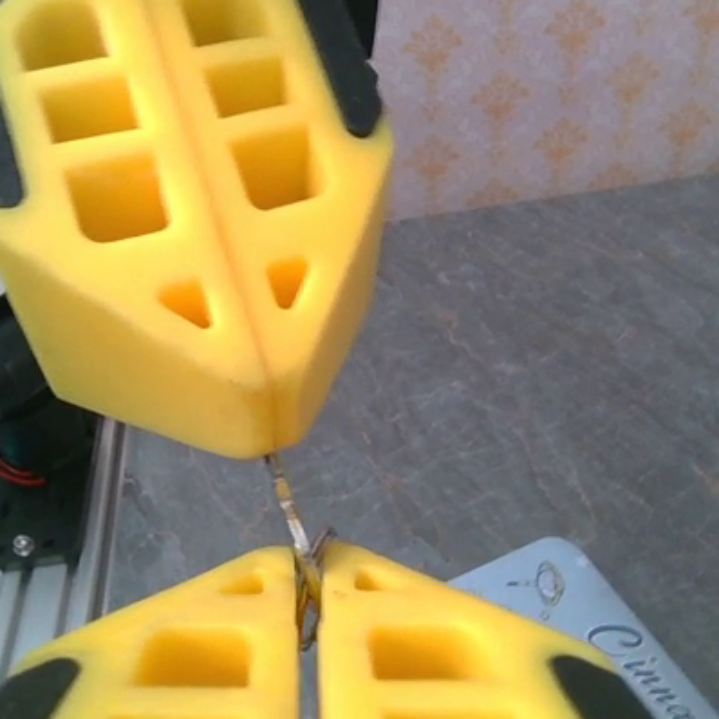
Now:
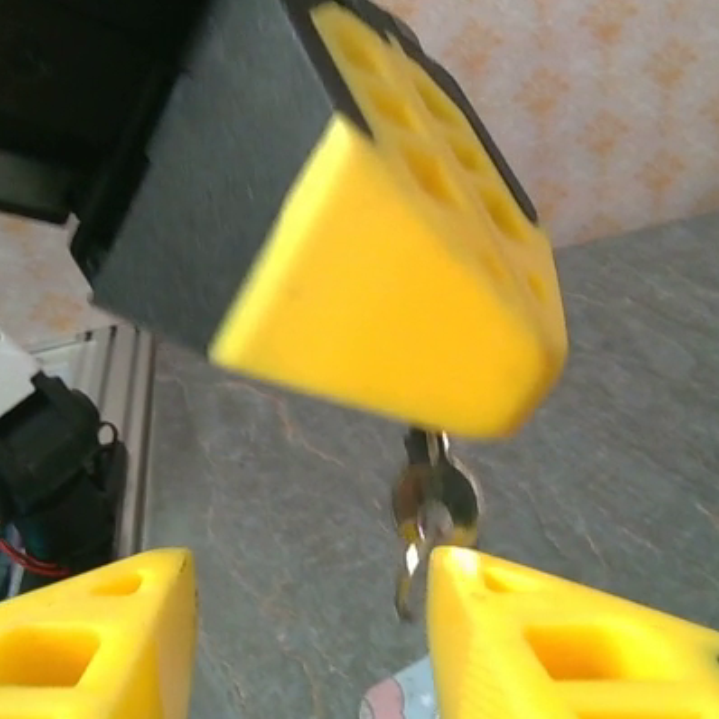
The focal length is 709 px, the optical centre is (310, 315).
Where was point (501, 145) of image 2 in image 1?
[525, 79]
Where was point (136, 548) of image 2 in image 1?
[115, 463]
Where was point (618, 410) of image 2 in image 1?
[621, 365]
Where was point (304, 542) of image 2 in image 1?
[289, 471]
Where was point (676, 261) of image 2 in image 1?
[692, 218]
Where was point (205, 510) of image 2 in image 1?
hidden
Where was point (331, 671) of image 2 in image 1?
hidden
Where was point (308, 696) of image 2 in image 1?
hidden
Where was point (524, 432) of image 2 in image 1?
[523, 379]
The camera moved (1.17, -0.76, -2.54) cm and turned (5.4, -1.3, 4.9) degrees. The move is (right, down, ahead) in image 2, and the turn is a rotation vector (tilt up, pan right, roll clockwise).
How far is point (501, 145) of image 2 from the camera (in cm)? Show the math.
In image 1: (525, 79)
Lens distortion: small
With the camera's turn undone = (525, 79) rotated by (-5.4, 1.3, -4.9) degrees = (519, 132)
Parallax in x = 519 - 501 = 18 px
Pixels from centre = 519 - 310 = 209 px
Depth = (focal length · move right - pixels from centre · move ahead) / parallax = (709 · 1.17 - 209 · (-2.54)) / 18 = (829.53 - (-530.86)) / 18 = 1360.39 / 18 = 75.6 cm
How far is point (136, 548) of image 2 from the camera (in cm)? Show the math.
In image 1: (115, 463)
Lens distortion: small
With the camera's turn undone = (115, 463) rotated by (-5.4, 1.3, -4.9) degrees = (144, 549)
Parallax in x = 144 - 136 = 8 px, too small to triangulate
Depth ≈ 53.3 cm
